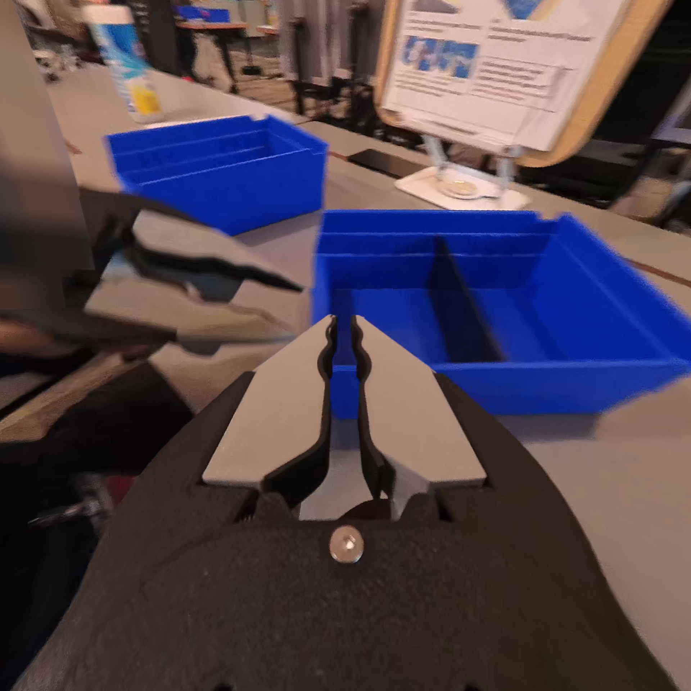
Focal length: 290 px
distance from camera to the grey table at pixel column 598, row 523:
9 in
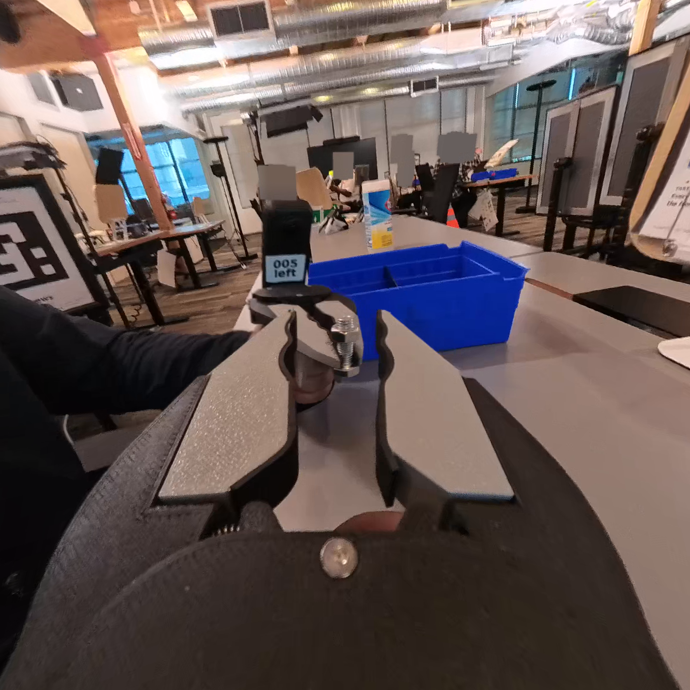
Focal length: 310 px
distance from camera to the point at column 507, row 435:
3 in
